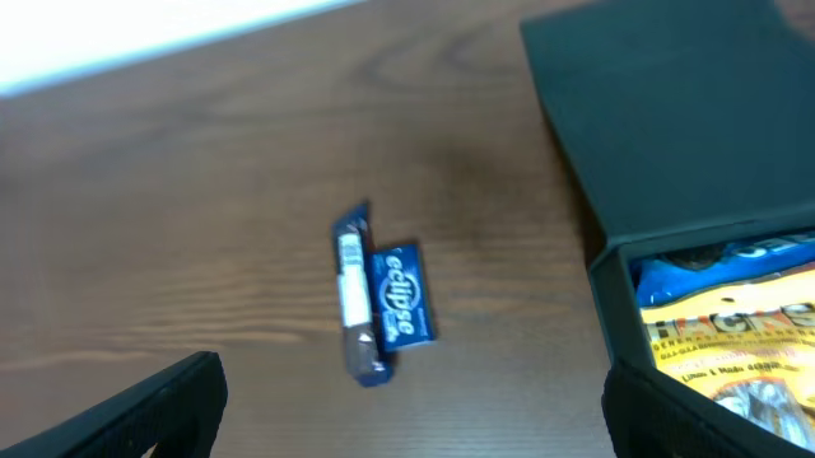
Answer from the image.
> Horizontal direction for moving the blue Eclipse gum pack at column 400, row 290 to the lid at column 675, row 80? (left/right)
right
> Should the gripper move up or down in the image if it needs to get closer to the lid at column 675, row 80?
up
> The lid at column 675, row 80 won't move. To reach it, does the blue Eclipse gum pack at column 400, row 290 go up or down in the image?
up
